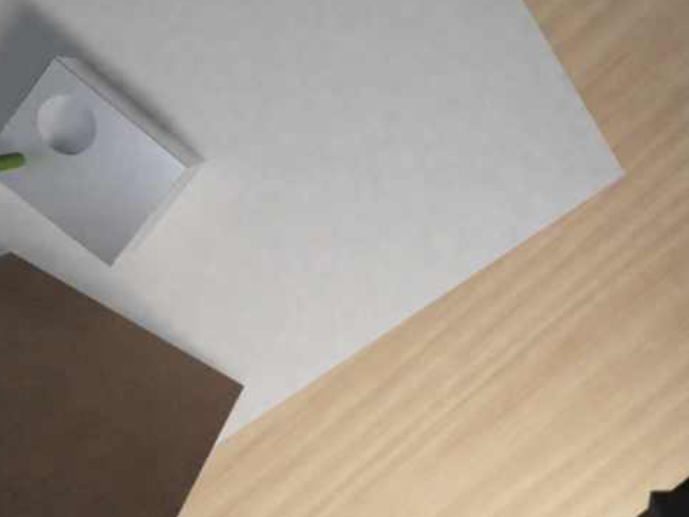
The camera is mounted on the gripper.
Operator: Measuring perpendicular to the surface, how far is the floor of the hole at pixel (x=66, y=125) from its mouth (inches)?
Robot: 0.4
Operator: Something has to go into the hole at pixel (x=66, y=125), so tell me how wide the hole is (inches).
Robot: 1.0
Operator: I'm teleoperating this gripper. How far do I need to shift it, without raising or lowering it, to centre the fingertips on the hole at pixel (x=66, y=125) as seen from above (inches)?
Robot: 5.6
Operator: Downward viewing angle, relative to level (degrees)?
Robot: 77
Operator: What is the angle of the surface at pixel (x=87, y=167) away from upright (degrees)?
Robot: 90
